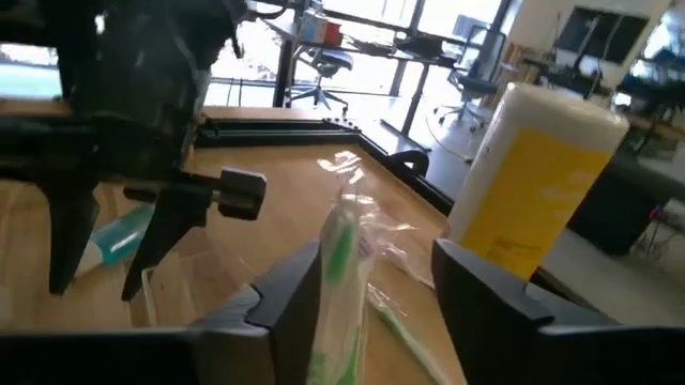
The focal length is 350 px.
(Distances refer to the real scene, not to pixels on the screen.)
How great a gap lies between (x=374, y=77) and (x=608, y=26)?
214.0 cm

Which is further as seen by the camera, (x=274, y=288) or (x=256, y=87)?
(x=256, y=87)

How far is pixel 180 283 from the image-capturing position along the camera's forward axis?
297mm

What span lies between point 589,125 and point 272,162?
0.406m

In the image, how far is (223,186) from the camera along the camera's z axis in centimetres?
23.9

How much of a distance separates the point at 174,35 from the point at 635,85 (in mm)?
3795

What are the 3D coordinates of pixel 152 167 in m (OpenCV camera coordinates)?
(-0.121, -0.015, 0.213)

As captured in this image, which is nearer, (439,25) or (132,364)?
(132,364)

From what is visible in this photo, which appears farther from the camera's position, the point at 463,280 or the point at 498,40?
the point at 498,40

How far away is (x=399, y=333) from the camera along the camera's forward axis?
30.3 cm

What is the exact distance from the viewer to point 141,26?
0.650 feet

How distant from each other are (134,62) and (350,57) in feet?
10.701

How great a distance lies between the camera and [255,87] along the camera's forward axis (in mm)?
3129

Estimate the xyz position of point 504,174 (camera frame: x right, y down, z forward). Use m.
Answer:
(0.145, -0.016, 0.324)

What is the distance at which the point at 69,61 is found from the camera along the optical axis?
70.9 cm

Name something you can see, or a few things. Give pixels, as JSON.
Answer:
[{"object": "wrapped green-handled toothbrush", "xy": [345, 266]}]

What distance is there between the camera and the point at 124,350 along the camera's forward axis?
0.034 m

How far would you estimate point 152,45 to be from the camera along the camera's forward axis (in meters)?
0.200
